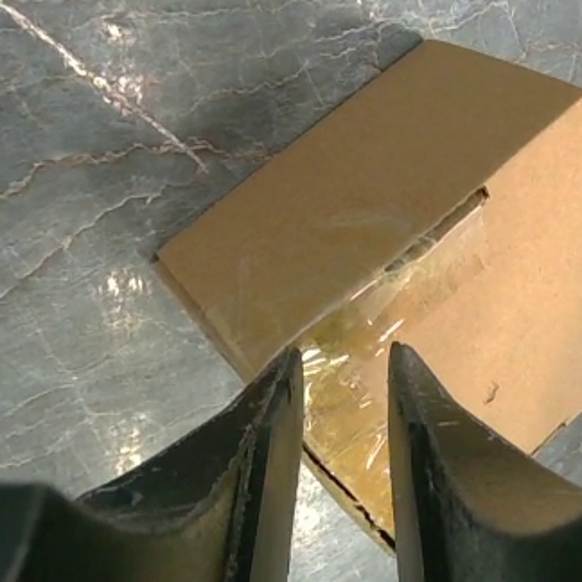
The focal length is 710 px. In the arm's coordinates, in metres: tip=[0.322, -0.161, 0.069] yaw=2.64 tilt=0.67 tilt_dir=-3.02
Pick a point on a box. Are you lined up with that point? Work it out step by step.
Box: pixel (435, 218)
Spot straight below the gripper: (327, 355)
Error right in the picture ≈ 0.029 m
Error up in the picture ≈ 0.025 m
Picture right, in the arm's axes = (cos(yaw), sin(yaw)) = (cos(2.64), sin(2.64)) = (-0.877, 0.481)
Picture up, in the arm's axes = (-sin(yaw), cos(yaw)) = (-0.481, -0.877)
Move = error right × picture right + error up × picture up = 0.029 × (-0.877, 0.481) + 0.025 × (-0.481, -0.877) = (-0.037, -0.008) m
Goal = tip + move = (0.322, -0.161) + (-0.037, -0.008) = (0.285, -0.169) m
Length of the move = √((-0.037)² + (-0.008)²) = 0.038 m
Lined up (within 0.02 m)? 0.038 ≥ 0.02, so no
